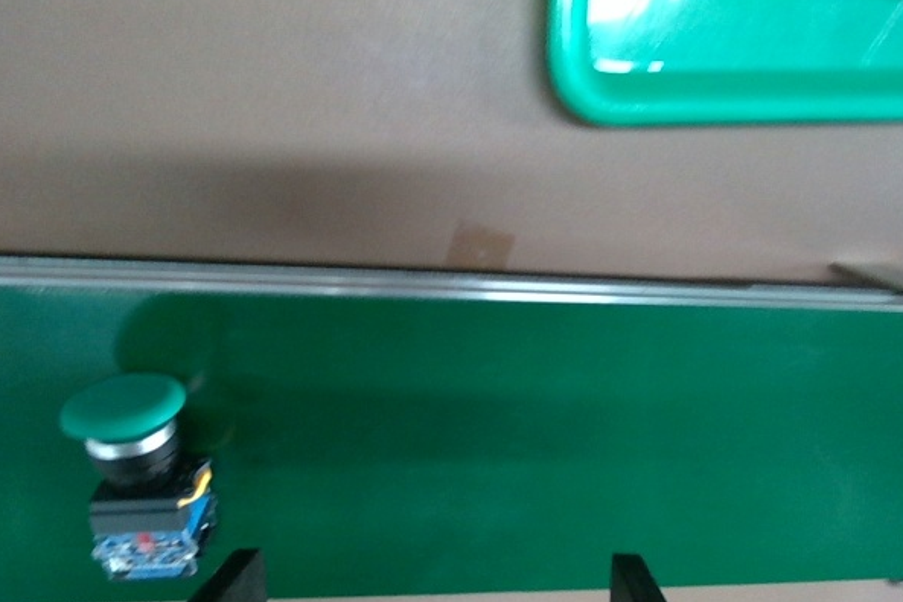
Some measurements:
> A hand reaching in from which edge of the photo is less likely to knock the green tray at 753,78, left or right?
Left.
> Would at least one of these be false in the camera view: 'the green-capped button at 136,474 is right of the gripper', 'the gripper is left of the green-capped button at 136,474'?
Yes.
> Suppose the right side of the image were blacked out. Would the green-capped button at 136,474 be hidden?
No.
